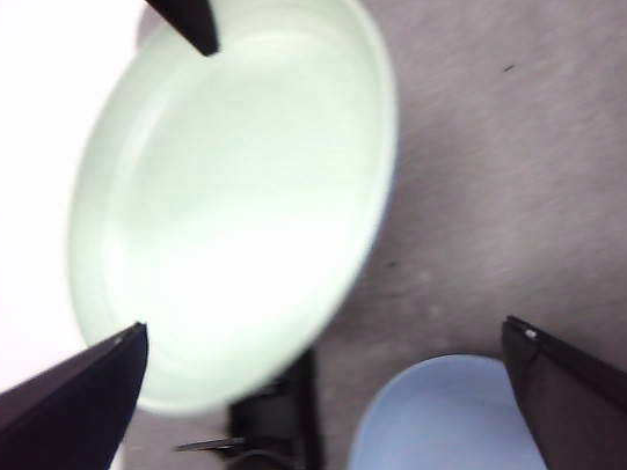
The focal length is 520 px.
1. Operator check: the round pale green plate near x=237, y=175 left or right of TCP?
Aligning the TCP with the round pale green plate requires a shift to the left.
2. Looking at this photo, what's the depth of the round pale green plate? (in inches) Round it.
Looking through the camera, the round pale green plate is about 11 inches away.
